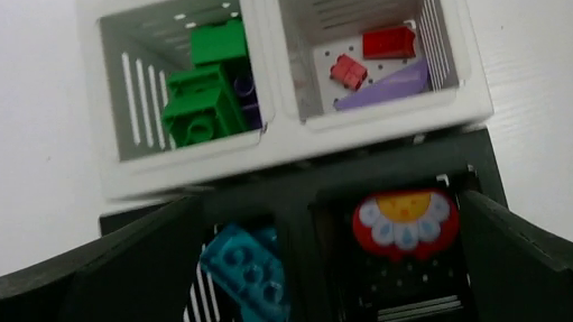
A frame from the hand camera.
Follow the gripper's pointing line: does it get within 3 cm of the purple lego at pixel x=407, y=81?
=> nope
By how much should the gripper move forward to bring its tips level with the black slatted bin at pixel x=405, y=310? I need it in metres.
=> 0.019 m
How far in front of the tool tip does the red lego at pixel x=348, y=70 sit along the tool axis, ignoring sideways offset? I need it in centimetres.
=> 14.8 cm
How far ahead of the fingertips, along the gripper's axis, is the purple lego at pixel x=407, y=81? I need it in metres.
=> 0.125 m
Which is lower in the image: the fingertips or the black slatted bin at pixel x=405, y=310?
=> the black slatted bin at pixel x=405, y=310
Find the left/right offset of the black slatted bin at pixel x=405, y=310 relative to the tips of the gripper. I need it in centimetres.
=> right by 4.3 cm
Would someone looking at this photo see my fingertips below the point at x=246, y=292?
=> nope
